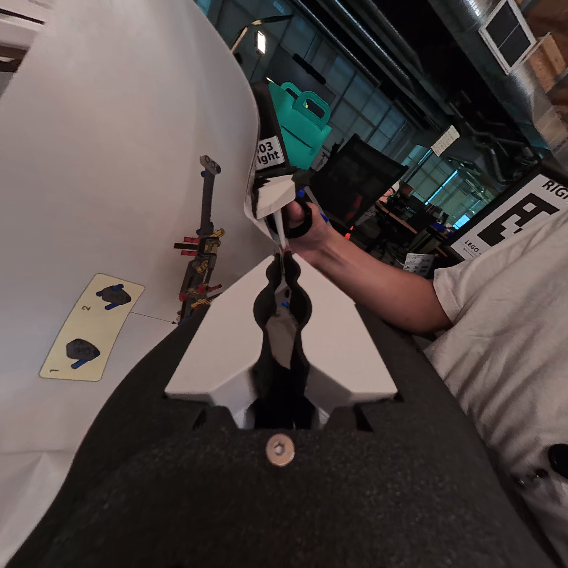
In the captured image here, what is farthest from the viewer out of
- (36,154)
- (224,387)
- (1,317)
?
(1,317)

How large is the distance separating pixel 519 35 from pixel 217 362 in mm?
4563

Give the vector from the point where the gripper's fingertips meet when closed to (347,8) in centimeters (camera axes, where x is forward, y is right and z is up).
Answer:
(405.5, 112.6, 484.6)

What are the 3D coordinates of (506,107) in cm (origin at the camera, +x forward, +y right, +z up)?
(343.0, 320.0, 254.0)

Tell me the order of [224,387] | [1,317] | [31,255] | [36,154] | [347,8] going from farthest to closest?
[347,8]
[1,317]
[31,255]
[36,154]
[224,387]

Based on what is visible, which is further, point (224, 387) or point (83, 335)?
point (83, 335)

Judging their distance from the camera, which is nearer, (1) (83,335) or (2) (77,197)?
(2) (77,197)

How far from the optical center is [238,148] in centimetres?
13.3

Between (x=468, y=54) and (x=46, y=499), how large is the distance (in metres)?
4.76

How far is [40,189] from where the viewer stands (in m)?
0.11

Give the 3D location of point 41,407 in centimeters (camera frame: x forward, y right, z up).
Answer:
(13.2, -13.4, -6.8)

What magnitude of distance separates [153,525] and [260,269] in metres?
0.09

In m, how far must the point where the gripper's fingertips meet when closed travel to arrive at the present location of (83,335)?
0.15

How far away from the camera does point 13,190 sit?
0.10 meters

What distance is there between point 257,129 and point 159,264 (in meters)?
0.10

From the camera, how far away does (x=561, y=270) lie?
1.082 feet

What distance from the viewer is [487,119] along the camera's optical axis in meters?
4.58

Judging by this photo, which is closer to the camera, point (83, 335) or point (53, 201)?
point (53, 201)

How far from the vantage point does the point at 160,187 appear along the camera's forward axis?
13.3 centimetres

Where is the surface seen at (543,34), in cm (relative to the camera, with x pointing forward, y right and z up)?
(287.6, 313.7, 301.6)

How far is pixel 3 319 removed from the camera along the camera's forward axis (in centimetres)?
14.6

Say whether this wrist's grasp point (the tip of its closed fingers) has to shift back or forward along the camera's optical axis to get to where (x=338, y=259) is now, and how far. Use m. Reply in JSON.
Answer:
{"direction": "forward", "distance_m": 0.221}

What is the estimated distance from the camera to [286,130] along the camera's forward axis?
114.3cm

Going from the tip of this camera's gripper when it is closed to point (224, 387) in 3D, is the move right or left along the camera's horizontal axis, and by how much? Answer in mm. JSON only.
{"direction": "left", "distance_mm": 16}

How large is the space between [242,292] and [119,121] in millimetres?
97

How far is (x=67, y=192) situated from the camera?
114 millimetres

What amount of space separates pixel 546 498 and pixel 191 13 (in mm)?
505
